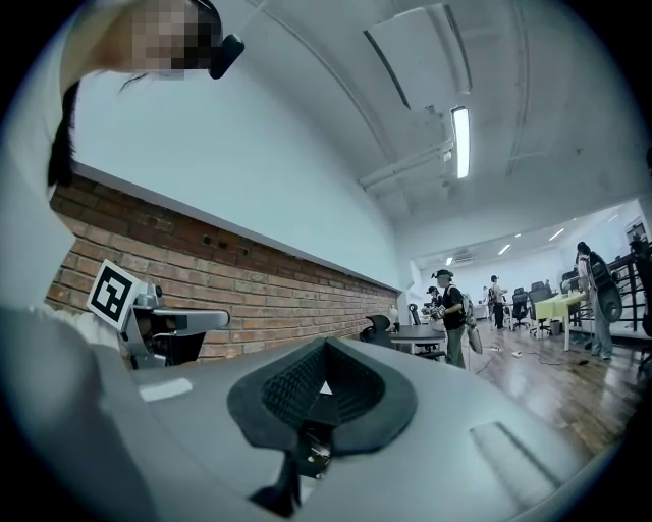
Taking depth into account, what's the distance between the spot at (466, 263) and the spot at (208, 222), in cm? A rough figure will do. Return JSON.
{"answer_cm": 584}
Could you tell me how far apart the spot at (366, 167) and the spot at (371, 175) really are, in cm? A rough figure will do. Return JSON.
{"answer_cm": 39}
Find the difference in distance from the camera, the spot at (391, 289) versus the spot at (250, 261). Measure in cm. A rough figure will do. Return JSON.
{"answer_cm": 175}
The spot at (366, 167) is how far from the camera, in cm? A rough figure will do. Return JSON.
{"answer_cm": 218}
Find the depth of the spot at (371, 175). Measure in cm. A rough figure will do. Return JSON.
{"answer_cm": 192}
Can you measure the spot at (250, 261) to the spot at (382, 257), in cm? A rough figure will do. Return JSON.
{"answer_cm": 186}
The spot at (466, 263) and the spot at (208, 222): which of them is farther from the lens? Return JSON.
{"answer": "spot at (466, 263)"}
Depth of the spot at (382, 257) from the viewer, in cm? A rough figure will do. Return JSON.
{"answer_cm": 216}
